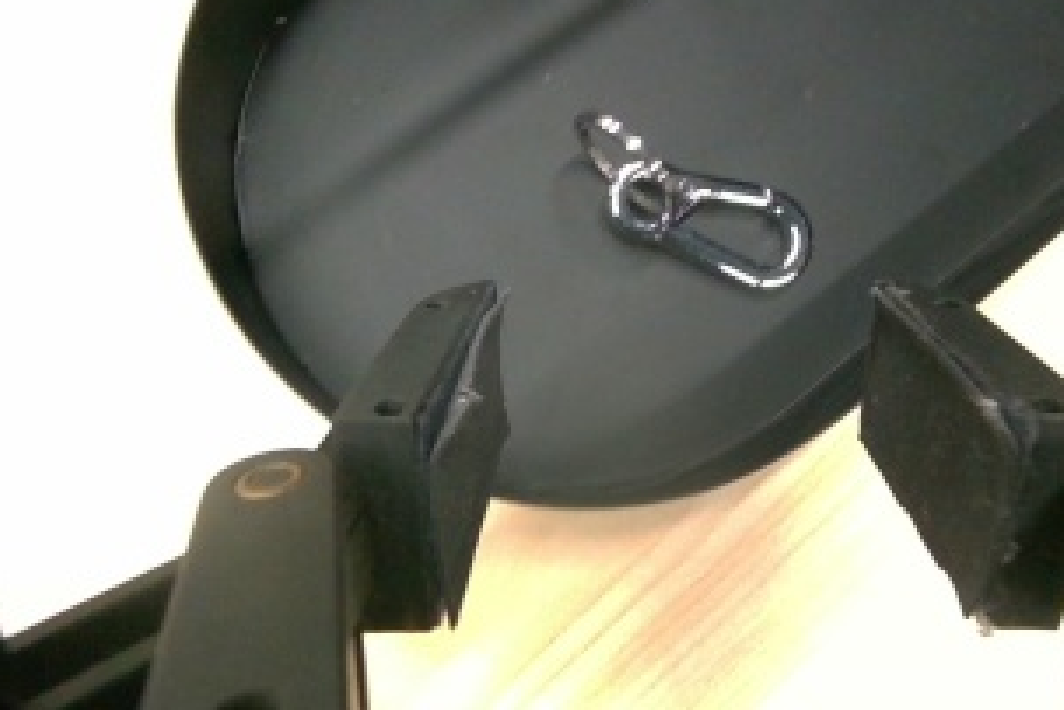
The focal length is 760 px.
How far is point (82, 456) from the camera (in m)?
0.15
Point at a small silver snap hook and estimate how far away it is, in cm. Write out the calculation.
Location: (656, 194)
Opposite edges: (597, 165), (807, 261)
Span in pixels = √((807 − 597)² + (261 − 165)²) = 231 px
True span ≈ 5.4 cm
Distance = focal length × true span ÷ span in pixels = 760 × 5.4 ÷ 231 = 17.8 cm
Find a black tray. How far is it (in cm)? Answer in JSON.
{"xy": [918, 47], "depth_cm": 19.8}
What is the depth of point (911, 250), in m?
0.18
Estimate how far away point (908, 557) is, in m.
0.17
